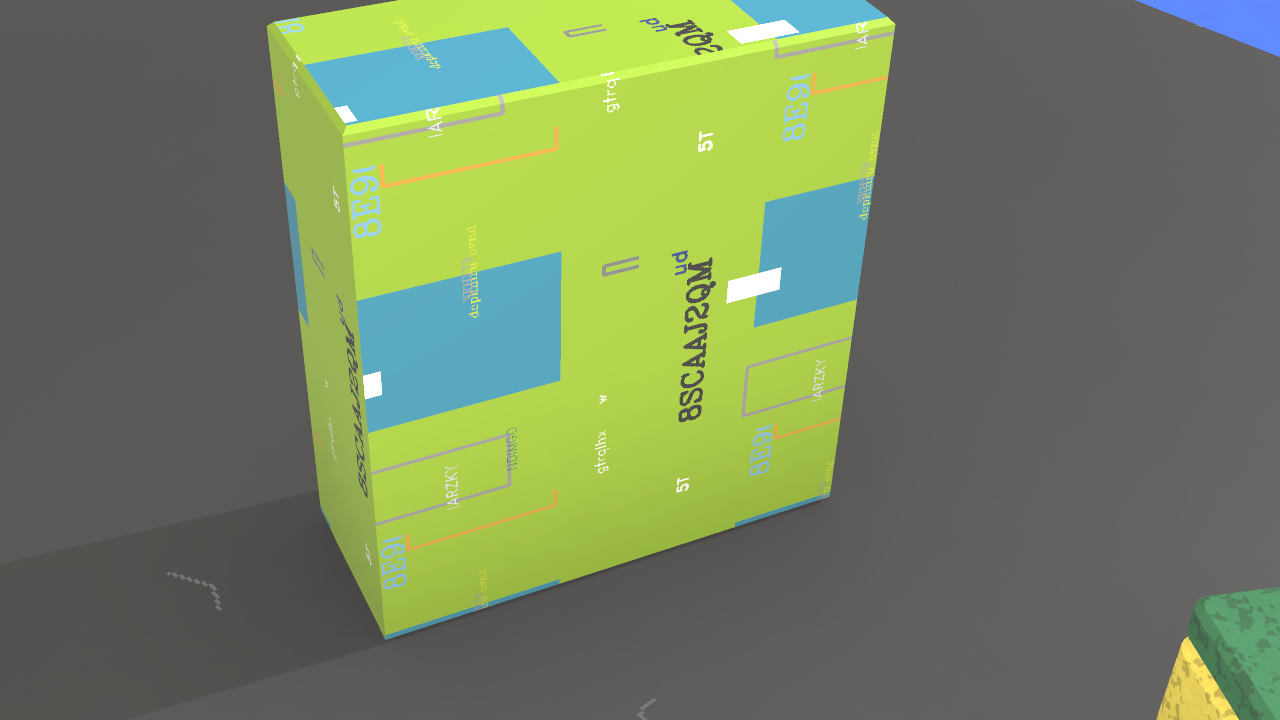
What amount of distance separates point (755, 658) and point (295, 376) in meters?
0.10

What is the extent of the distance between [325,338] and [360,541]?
1.27 inches

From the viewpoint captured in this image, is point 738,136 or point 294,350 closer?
point 738,136

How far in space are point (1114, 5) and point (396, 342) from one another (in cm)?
27.7

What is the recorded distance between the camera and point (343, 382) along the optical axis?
224 mm

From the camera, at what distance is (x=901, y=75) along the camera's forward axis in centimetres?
39.0

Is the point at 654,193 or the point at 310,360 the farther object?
the point at 310,360

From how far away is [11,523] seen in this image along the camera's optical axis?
26.0 centimetres

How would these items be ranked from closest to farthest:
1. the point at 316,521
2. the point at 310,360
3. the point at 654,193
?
1. the point at 654,193
2. the point at 310,360
3. the point at 316,521

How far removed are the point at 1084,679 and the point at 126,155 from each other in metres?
0.22

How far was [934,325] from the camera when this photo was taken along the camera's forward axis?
31.1 centimetres

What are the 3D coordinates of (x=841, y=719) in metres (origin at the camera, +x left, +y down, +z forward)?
(-0.028, 0.051, 0.234)

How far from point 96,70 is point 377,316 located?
203 millimetres

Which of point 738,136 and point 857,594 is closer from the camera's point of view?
point 738,136

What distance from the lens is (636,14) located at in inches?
8.55

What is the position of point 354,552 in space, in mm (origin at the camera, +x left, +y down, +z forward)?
(43, 29, 247)

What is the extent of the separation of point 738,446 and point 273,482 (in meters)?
0.08

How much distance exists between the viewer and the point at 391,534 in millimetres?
231

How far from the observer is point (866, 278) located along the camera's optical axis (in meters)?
0.32

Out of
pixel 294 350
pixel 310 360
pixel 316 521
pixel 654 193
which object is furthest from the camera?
pixel 294 350

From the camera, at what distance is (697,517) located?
258 mm

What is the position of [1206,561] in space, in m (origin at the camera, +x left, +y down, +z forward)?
(-0.090, 0.032, 0.262)

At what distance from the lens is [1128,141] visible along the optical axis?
1.210ft
